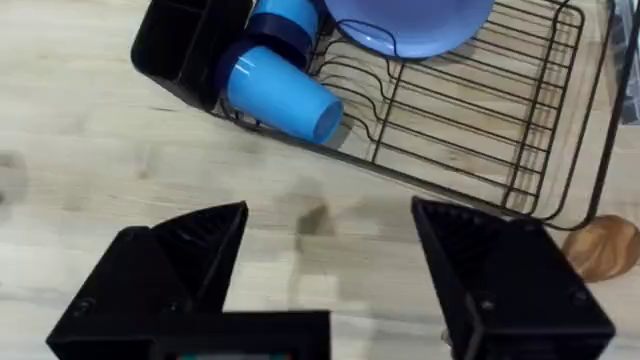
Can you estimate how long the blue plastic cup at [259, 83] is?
I'd say 0.127 meters.
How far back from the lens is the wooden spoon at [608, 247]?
That's 0.410 meters.
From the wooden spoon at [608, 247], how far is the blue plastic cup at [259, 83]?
Around 0.423 meters, point to point.
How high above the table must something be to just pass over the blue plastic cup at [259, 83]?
Its top is 0.112 meters up.
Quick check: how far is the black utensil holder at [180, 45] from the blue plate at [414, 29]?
Around 0.261 meters, point to point.
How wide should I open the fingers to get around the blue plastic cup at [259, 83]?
Around 0.062 meters, I'd say.
